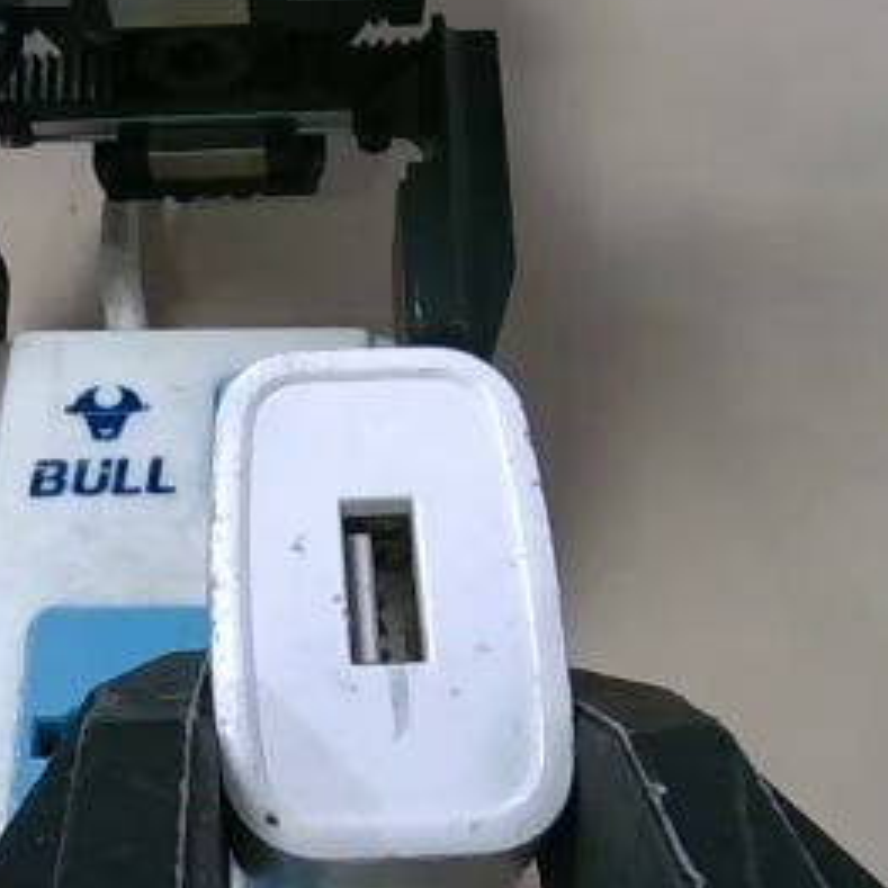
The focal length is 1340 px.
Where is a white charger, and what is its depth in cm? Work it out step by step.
Pixel: (386, 599)
Edges: (212, 688), (565, 652)
Size in pixels = √((565 − 212)² + (688 − 652)²) = 355 px
Physical size ≈ 2.3 cm
Distance = focal length × physical size ÷ size in pixels = 1340 × 2.3 ÷ 355 = 8.7 cm
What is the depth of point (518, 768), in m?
0.083
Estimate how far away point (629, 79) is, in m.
0.251
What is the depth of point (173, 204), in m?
0.237
